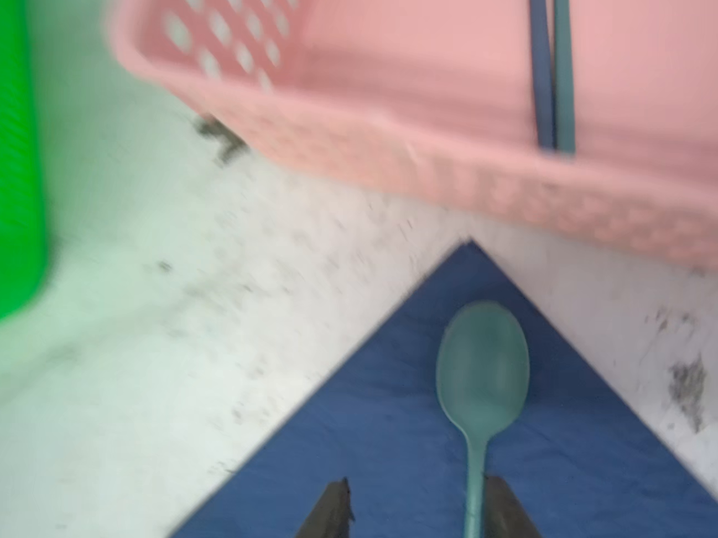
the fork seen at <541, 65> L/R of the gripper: right
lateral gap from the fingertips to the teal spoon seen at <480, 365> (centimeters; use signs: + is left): -3.0
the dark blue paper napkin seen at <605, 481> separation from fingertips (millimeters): 110
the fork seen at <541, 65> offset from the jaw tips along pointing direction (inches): 5.7
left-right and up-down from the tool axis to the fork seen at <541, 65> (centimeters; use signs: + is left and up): -6.6, 9.5
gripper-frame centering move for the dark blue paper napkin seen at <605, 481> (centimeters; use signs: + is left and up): -8.5, -5.5
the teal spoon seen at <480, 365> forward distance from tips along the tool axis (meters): 0.061
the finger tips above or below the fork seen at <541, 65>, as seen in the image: below
